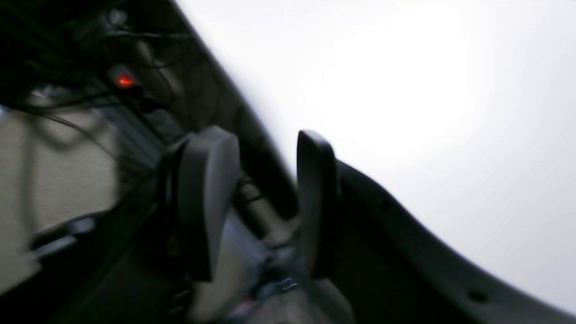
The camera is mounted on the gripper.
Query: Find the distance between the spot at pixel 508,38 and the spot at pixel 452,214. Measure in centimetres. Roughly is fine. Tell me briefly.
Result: roughly 14 cm
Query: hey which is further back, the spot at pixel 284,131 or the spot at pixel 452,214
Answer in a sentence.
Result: The spot at pixel 452,214, it's more distant.
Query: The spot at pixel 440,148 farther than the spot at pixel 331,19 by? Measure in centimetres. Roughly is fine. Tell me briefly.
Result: 6 cm.
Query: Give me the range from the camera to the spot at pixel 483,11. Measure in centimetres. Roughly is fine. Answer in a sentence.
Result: Its depth is about 26 cm.
